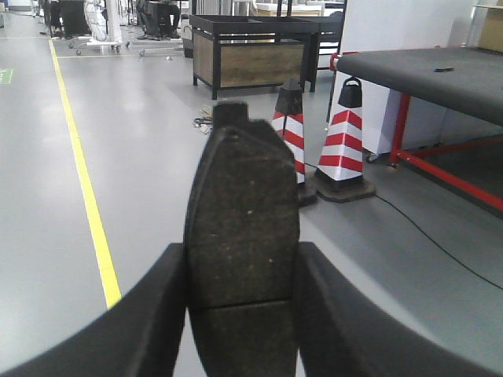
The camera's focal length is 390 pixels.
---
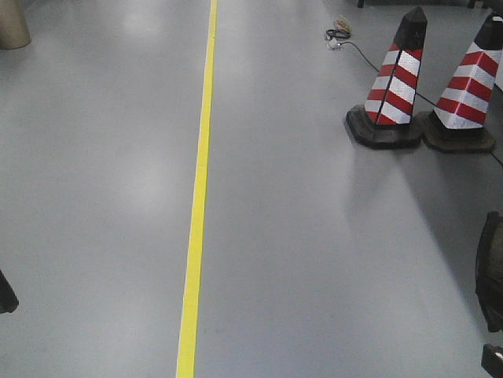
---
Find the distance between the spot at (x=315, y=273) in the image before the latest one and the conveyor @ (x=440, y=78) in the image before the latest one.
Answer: approximately 1.79 metres
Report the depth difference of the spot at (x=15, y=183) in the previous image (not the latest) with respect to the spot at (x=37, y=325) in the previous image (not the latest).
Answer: approximately 0.87 metres
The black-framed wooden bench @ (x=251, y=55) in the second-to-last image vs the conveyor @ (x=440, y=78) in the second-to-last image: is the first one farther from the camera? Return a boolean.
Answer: true
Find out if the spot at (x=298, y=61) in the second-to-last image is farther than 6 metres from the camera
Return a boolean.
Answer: false
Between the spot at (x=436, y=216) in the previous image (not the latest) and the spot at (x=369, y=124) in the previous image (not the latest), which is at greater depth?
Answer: the spot at (x=369, y=124) in the previous image (not the latest)
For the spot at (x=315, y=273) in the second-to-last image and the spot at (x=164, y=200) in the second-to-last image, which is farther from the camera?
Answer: the spot at (x=164, y=200) in the second-to-last image
